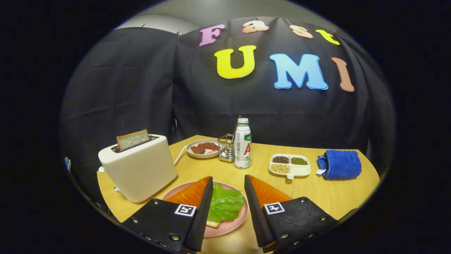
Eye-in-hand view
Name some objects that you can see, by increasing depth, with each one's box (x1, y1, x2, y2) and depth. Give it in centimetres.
- green lettuce leaf: [208, 183, 244, 223], 21.3 cm
- white divided tray: [269, 154, 311, 180], 34.5 cm
- white bottle: [234, 118, 252, 169], 39.1 cm
- metal wire basket: [217, 134, 234, 162], 46.0 cm
- blue letter M: [270, 54, 328, 90], 48.3 cm
- meat patty: [191, 146, 205, 154], 56.4 cm
- meat patty: [203, 142, 218, 150], 62.4 cm
- yellow letter U: [214, 45, 256, 79], 71.5 cm

